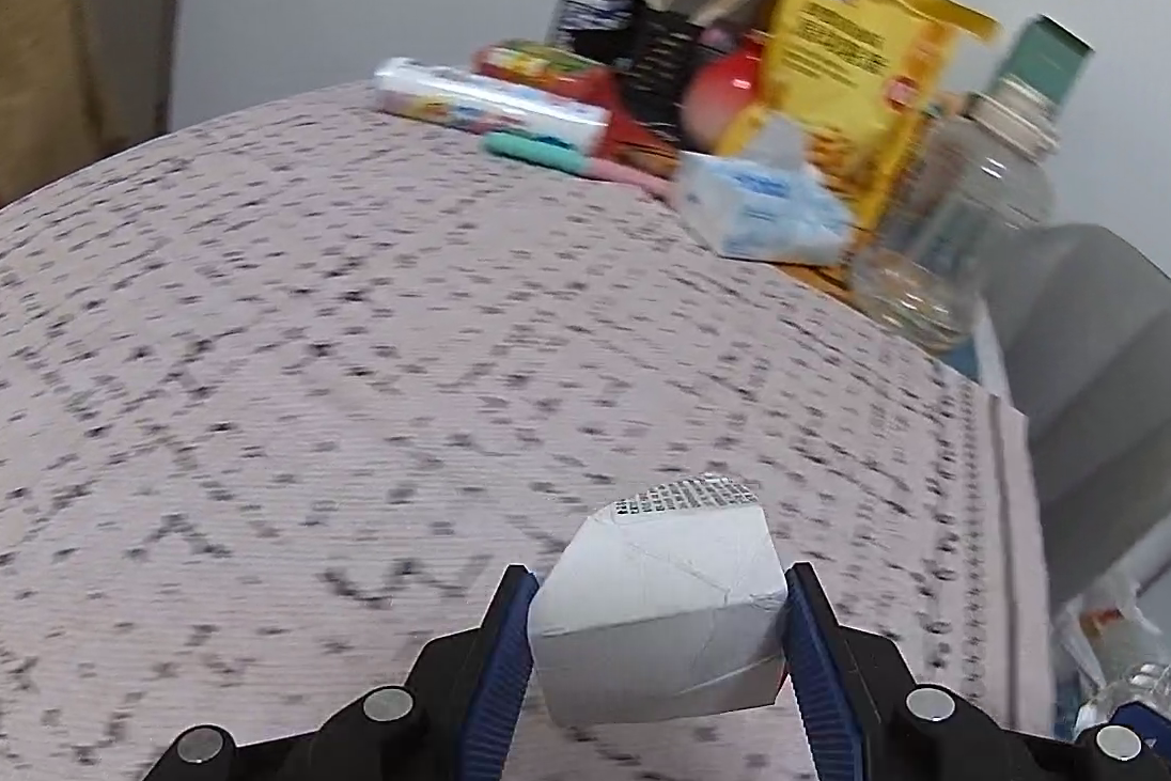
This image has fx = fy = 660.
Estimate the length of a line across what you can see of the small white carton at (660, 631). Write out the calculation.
Real size ≈ 4.5 cm
Opposite edges: (640, 492), (673, 720)
Apparent size = sqrt((673 - 640)^2 + (720 - 492)^2) = 230 px
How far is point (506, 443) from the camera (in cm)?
27.8
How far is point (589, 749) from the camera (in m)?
0.193
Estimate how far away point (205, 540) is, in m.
0.190
